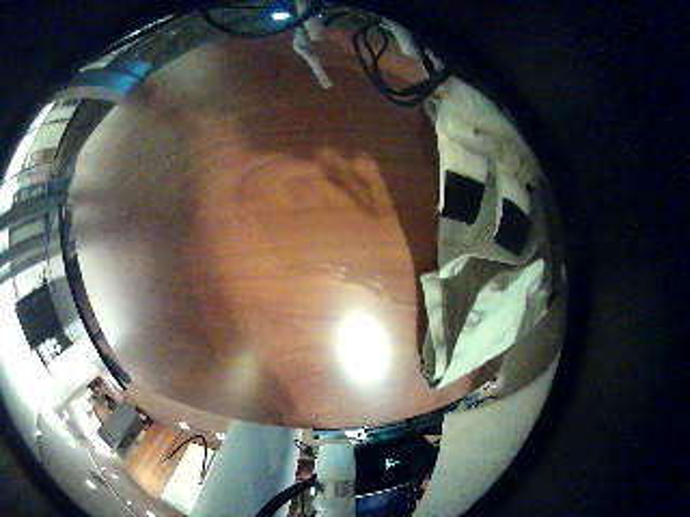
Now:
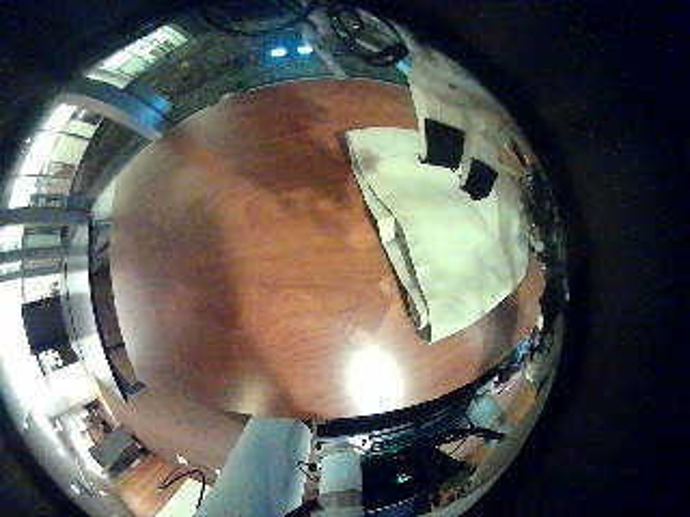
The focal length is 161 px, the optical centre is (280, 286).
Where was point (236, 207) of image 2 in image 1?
[217, 186]
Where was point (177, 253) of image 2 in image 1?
[141, 256]
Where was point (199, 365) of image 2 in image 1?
[192, 382]
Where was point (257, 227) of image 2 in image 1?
[255, 222]
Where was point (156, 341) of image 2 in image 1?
[141, 352]
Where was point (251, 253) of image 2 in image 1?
[246, 265]
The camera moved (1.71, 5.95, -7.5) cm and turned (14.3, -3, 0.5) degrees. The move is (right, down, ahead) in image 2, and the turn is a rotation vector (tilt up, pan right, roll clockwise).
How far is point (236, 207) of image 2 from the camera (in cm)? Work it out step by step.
In image 1: (217, 186)
Lens distortion: too large to triangulate
Depth ≈ 20.5 cm
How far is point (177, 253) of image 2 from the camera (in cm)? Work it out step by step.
In image 1: (141, 256)
Lens distortion: too large to triangulate
Depth ≈ 23.3 cm
